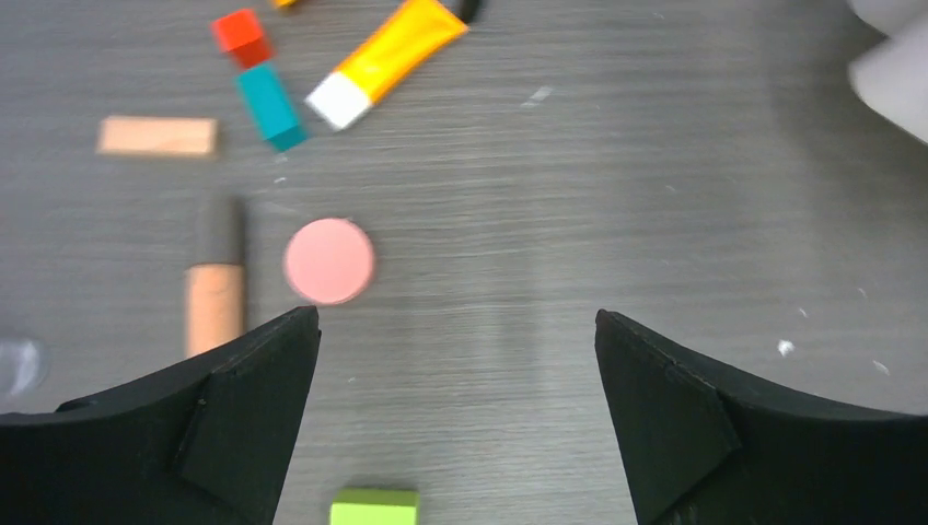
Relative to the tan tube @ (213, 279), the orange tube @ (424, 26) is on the right in the image.
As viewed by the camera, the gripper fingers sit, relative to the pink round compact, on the right.
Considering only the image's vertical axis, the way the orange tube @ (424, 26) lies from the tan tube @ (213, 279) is up.
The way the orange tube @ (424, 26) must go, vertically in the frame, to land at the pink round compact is down.
